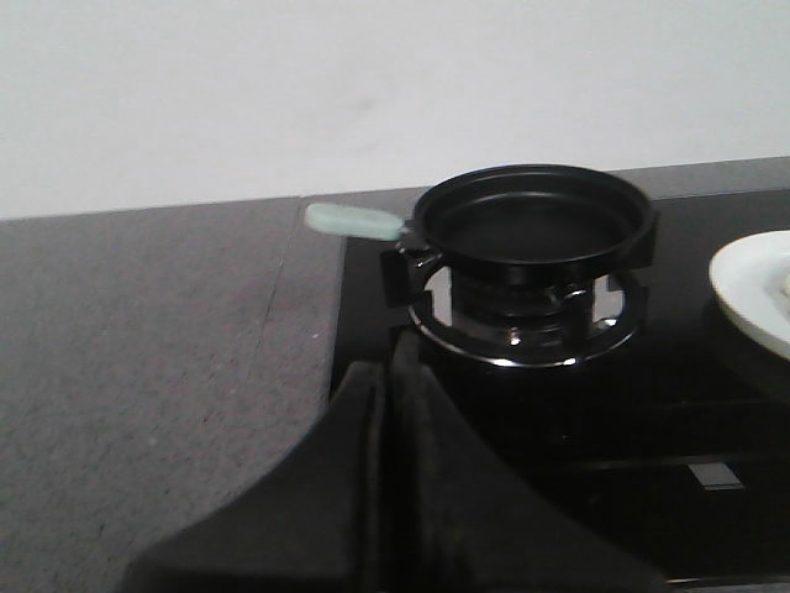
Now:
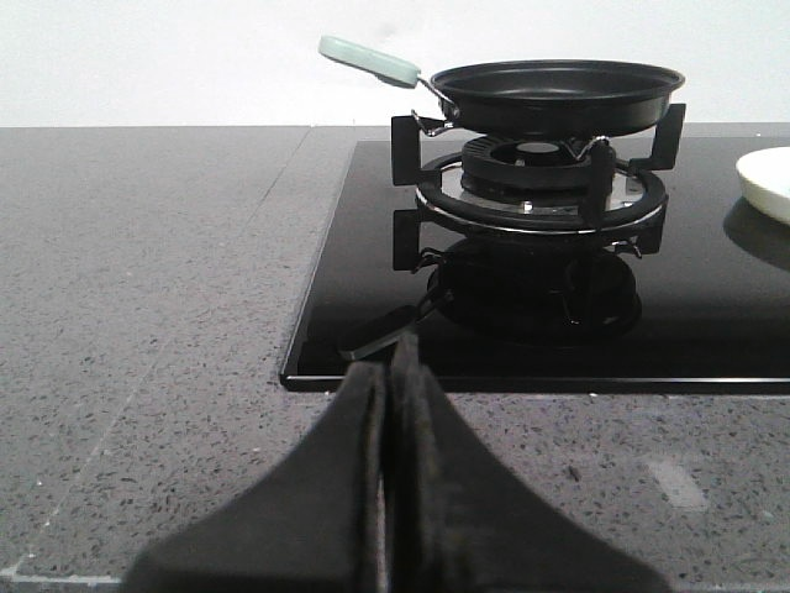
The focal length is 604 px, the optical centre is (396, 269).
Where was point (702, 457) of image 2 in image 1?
out of view
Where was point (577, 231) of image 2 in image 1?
[561, 362]
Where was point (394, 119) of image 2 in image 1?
[383, 255]
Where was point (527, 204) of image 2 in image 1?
[514, 330]
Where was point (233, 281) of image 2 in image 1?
[248, 449]
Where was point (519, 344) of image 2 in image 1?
hidden
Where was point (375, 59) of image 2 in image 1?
[360, 227]
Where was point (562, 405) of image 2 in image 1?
out of view
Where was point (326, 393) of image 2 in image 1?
out of view
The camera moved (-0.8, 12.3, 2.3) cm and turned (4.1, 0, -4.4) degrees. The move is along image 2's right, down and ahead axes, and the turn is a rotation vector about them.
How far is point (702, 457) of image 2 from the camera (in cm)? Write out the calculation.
Match in image 1: out of view, so can't triangulate
Estimated depth ≈ 21.2 cm
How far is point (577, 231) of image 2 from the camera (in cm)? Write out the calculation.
Match in image 1: (561, 362)
Lens distortion: small
With the camera's turn undone = (561, 362) rotated by (-4.1, 0, 4.4) degrees = (554, 419)
Disparity in y = 419 - 231 = 188 px
Pixels from centre = 419 - 269 = 150 px
Depth = (focal length * move down - pixels from centre * move ahead) / disparity = (604 * 12.3 - 150 * 2.3) / 188 = (7429.2 - 345) / 188 = 7084.2 / 188 = 37.7 cm
